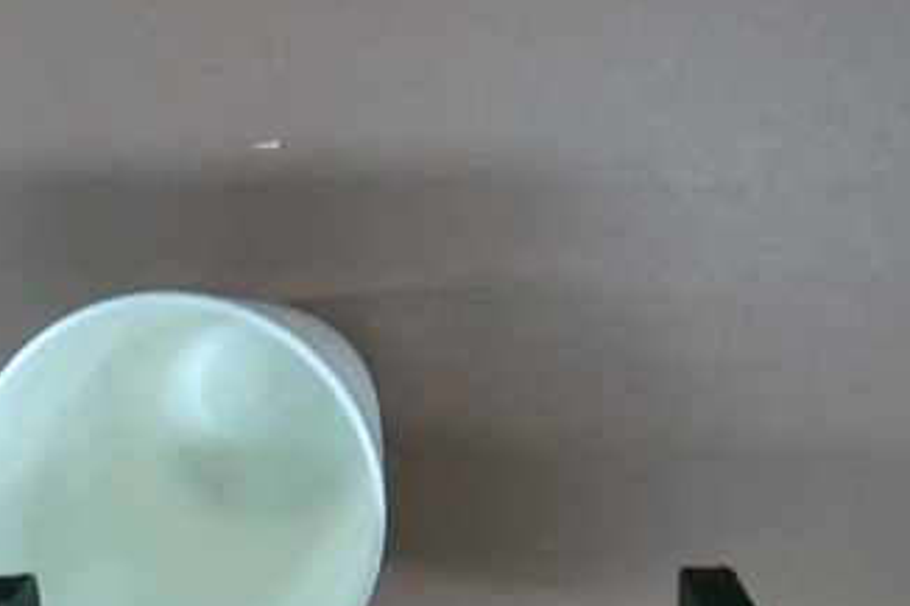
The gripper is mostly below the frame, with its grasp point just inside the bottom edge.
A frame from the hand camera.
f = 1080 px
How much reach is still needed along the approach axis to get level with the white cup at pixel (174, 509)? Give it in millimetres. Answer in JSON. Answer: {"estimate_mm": 83}
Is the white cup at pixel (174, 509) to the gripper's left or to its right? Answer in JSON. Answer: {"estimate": "left"}
